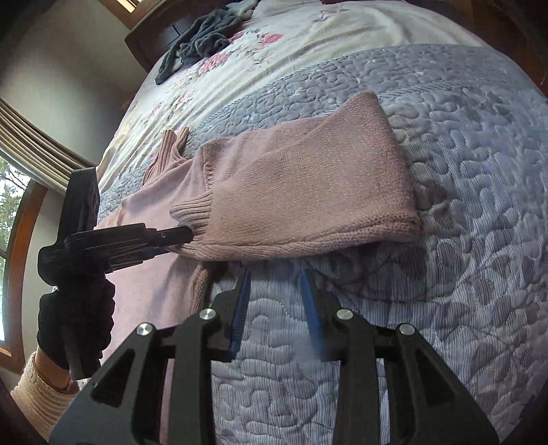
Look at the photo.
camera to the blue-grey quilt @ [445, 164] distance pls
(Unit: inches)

~5.0 inches.

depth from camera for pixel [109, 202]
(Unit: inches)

~20.3 inches.

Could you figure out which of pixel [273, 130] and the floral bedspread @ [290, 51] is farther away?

The floral bedspread @ [290, 51].

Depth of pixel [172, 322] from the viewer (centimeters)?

~19.9 centimeters.

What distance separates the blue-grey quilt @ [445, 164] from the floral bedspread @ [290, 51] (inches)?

~17.0 inches.

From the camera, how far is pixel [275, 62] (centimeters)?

~35.5 centimeters.

